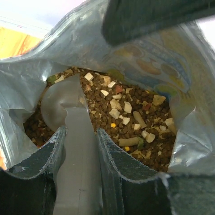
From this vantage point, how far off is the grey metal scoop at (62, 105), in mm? 174 mm
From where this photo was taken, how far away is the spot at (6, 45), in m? 0.444 m
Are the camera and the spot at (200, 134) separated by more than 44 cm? no
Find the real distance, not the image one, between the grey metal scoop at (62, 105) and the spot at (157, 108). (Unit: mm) 177 mm
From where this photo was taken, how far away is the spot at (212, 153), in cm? 16.5 cm
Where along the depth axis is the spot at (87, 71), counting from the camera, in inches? 12.5 in
